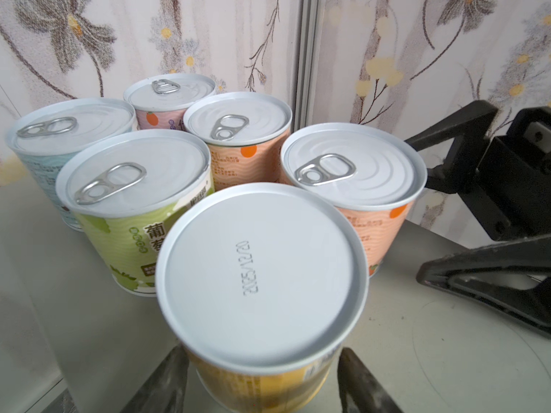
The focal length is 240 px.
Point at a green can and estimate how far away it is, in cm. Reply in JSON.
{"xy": [131, 183], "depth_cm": 11.8}
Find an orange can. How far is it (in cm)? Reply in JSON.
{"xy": [241, 123], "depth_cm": 16.3}
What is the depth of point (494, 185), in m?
0.18
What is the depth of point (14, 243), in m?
0.17
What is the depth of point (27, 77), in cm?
27.5
